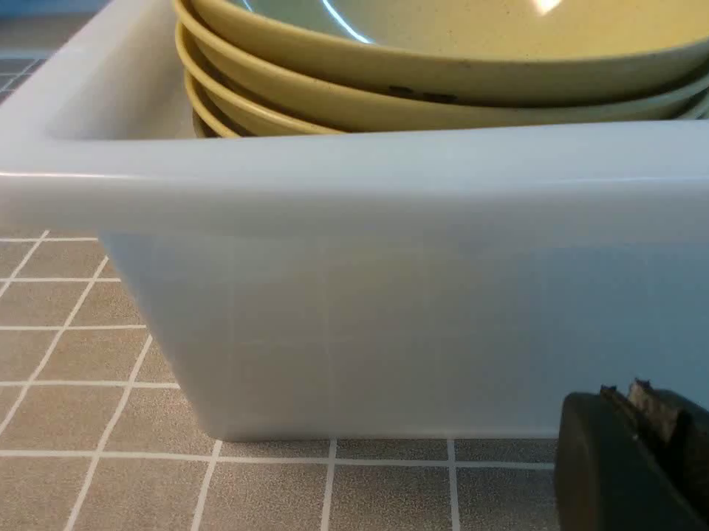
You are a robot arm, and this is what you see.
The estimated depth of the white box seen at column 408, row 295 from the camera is 188 mm.
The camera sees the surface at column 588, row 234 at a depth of 141 mm.
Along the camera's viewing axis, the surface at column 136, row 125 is 198 mm out.
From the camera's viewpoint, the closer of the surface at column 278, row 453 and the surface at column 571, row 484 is the surface at column 571, row 484.
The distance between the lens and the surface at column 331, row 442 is 262 mm.
